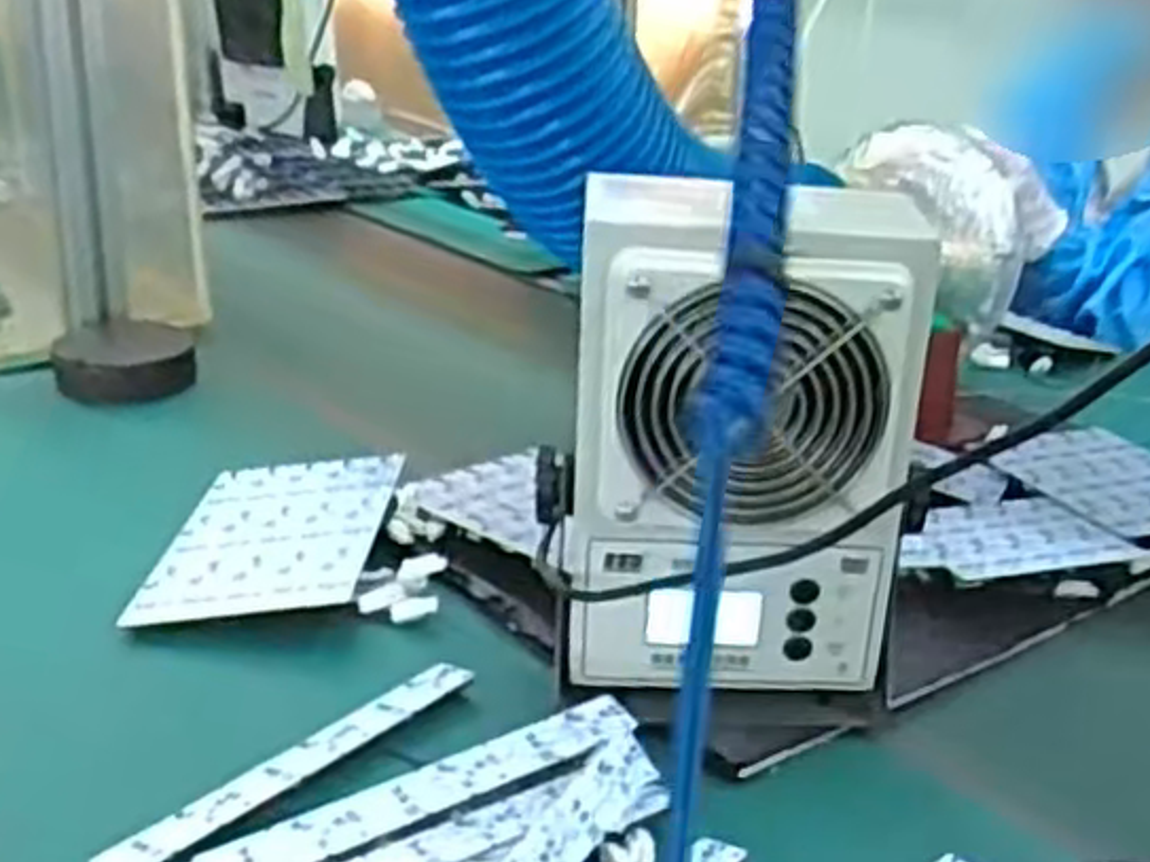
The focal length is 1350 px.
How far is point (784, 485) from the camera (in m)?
0.58
